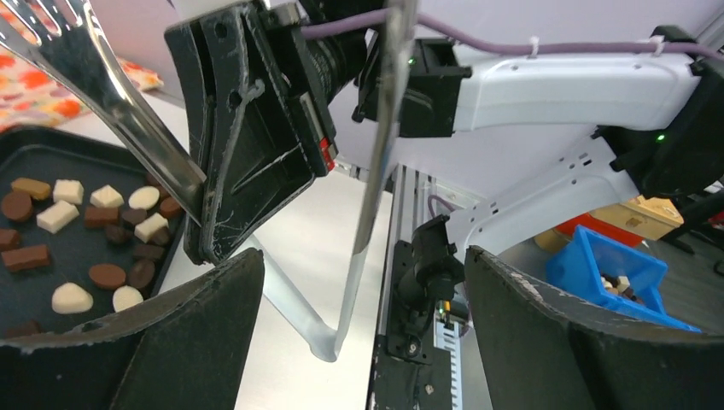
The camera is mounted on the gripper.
Of the spot at pixel (134,22) and the spot at pixel (449,335), the shallower in depth is the spot at pixel (449,335).
The picture puts the spot at pixel (165,251) at a depth of 0.44 m.
Between the spot at pixel (581,305) and the spot at pixel (620,34), the one that comes first in depth is the spot at pixel (581,305).
The picture puts the spot at pixel (586,280) at a depth of 0.61 m.
The distance from the camera to the spot at pixel (33,304) is 0.37 m.
The vector from the spot at pixel (620,34) to the spot at pixel (586,280) has a length of 0.39 m.
